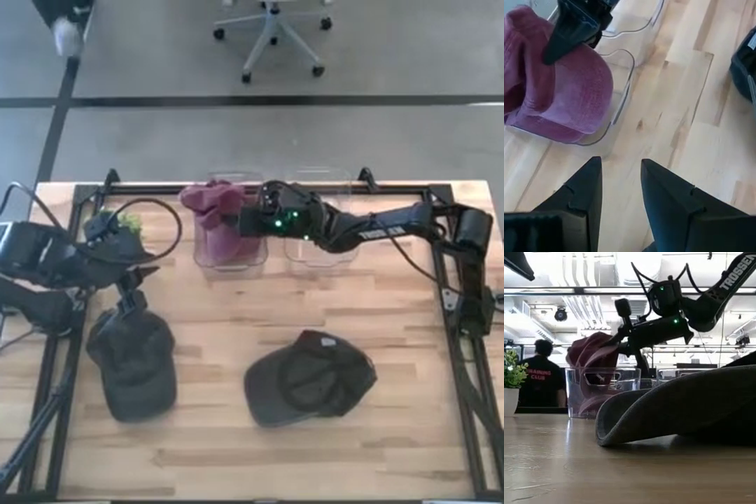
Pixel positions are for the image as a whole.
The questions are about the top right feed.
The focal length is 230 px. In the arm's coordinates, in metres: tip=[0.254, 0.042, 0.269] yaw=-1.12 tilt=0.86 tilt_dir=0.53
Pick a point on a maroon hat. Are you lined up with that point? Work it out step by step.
Maroon hat: pixel (539, 78)
Spot straight below the gripper: (628, 227)
Offset right in the picture ≈ -0.099 m
Offset up in the picture ≈ 0.153 m
Picture right, in the arm's axes = (cos(yaw), sin(yaw)) = (cos(-1.12), sin(-1.12)) = (0.436, -0.900)
Picture up, in the arm's axes = (-sin(yaw), cos(yaw)) = (0.900, 0.436)
Move = offset right × picture right + offset up × picture up = -0.099 × (0.436, -0.900) + 0.153 × (0.900, 0.436) = (0.095, 0.156) m
Goal = tip + move = (0.254, 0.042) + (0.095, 0.156) = (0.349, 0.198) m
Length of the move = √(0.095² + 0.156²) = 0.183 m
Lined up (within 0.02 m)? 0.183 ≥ 0.02, so no
